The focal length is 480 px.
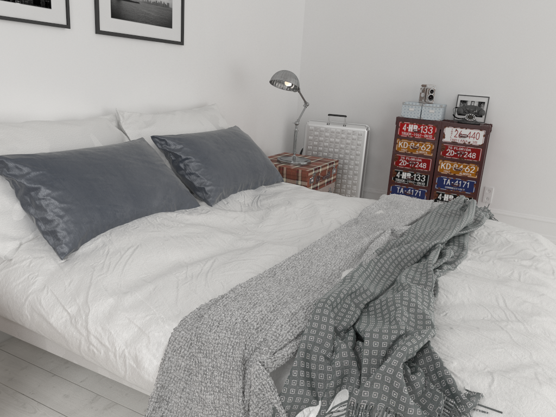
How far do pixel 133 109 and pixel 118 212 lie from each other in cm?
112

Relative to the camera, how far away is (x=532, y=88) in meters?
3.90

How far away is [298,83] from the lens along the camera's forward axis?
3.44 metres

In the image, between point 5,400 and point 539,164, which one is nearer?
point 5,400

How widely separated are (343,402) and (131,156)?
1481 mm

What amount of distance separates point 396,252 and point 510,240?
0.82 m

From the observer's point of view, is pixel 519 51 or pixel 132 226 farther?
pixel 519 51

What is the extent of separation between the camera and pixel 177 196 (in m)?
2.22

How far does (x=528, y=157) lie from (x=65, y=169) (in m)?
3.64

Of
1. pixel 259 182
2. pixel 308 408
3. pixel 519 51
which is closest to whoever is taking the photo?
pixel 308 408

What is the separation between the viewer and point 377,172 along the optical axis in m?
4.62

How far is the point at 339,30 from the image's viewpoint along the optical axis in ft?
14.8

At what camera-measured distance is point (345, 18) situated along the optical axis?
445cm

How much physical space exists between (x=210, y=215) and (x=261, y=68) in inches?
87.1

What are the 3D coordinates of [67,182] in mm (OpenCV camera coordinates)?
(-787, -98, 1797)

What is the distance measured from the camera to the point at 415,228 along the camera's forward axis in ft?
7.42

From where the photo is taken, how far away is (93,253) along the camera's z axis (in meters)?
1.72

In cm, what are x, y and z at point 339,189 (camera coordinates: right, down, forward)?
(58, -18, 453)

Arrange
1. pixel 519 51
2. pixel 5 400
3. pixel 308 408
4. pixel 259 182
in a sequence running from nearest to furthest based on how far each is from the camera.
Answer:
pixel 308 408
pixel 5 400
pixel 259 182
pixel 519 51

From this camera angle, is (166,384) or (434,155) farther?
(434,155)

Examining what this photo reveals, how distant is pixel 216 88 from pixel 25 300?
2.31 meters

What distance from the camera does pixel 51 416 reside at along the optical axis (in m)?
1.71

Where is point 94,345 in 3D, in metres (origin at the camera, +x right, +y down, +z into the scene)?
(-0.56, 0.42, 1.47)
